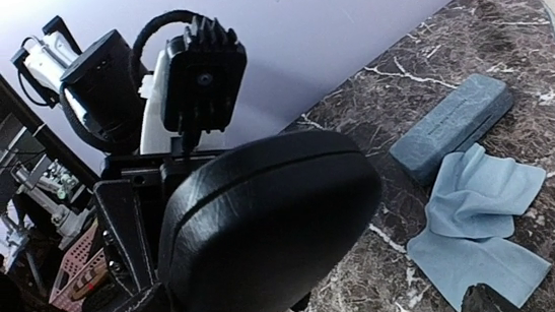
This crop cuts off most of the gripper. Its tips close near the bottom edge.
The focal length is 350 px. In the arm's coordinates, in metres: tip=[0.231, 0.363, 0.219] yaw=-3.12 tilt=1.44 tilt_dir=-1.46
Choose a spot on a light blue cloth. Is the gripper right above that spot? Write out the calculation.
Light blue cloth: pixel (461, 249)
Spot straight below the gripper: (316, 309)
Gap right in the picture: about 0.027 m
Gap up in the picture: about 0.136 m
Picture right, in the arm's axes = (cos(yaw), sin(yaw)) = (cos(-3.12), sin(-3.12)) = (-1.000, -0.022)
Picture up, in the arm's axes = (-sin(yaw), cos(yaw)) = (0.022, -1.000)
Move = gap right * picture right + gap up * picture up = 0.027 * (-1.000, -0.022) + 0.136 * (0.022, -1.000) = (-0.024, -0.137) m
Goal = tip + move = (0.231, 0.363) + (-0.024, -0.137) = (0.207, 0.226) m
Length of the move = sqrt((-0.024)^2 + (-0.137)^2) = 0.139 m
Lined up (within 0.02 m)? 0.139 >= 0.02, so no
